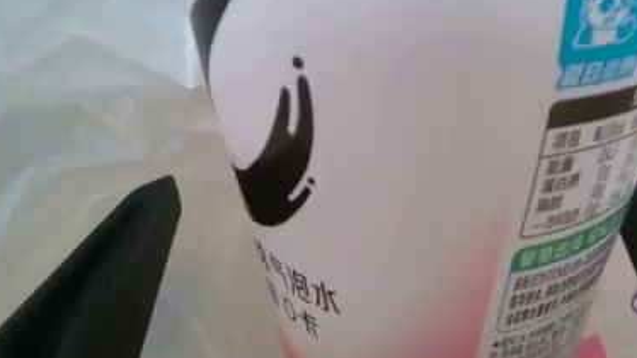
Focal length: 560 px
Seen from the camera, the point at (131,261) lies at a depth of 0.097 m.
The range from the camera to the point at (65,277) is 0.089 m.
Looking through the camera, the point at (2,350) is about 0.076 m away.
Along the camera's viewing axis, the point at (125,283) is 0.093 m out.
